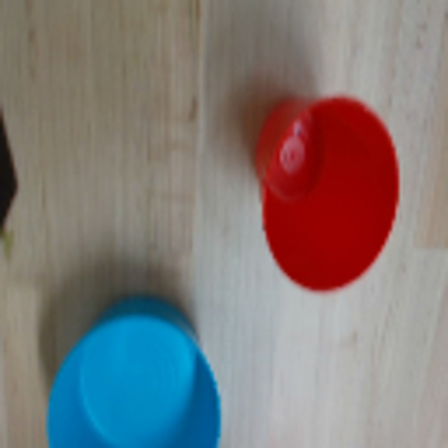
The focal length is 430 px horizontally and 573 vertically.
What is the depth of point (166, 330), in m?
0.33
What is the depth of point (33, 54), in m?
0.28
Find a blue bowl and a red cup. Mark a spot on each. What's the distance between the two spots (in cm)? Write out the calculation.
Blue bowl: pixel (141, 379), depth ≈ 33.6 cm
Red cup: pixel (327, 169), depth ≈ 29.5 cm
Offset in the image plane ≈ 17.9 cm
Depth offset = 33.6 − 29.5 = 4.1 cm
Distance = √(offset in the image plane² + depth offset²) = √(17.9² + 4.1²) = 18.4 cm
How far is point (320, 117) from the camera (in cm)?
30.0
